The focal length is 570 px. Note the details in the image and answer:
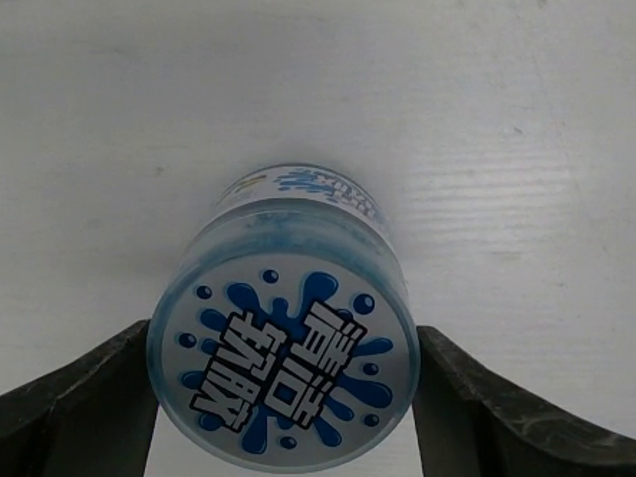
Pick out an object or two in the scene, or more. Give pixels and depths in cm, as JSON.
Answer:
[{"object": "blue-lidded jar", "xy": [282, 369], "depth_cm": 12.8}]

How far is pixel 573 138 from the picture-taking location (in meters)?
0.189

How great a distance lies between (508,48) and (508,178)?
42mm

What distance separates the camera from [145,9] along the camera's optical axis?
177mm

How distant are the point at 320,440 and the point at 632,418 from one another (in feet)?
0.525

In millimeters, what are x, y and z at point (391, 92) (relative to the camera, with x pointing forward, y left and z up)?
(184, -23, 47)

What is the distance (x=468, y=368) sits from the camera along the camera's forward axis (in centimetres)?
10.8

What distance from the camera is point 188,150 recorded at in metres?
0.192

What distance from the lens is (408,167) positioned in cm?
19.3

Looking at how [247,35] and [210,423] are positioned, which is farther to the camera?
[247,35]

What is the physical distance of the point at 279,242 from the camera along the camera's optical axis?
11.9 centimetres

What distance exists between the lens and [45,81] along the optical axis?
0.606 ft

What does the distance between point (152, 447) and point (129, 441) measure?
135 mm

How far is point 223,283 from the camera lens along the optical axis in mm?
121

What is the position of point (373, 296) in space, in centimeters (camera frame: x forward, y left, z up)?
(12.1, -1.2, -1.3)

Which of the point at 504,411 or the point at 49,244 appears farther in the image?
the point at 49,244

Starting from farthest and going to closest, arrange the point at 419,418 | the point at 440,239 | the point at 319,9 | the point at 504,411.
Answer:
1. the point at 440,239
2. the point at 319,9
3. the point at 419,418
4. the point at 504,411

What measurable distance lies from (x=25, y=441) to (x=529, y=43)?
0.172 m
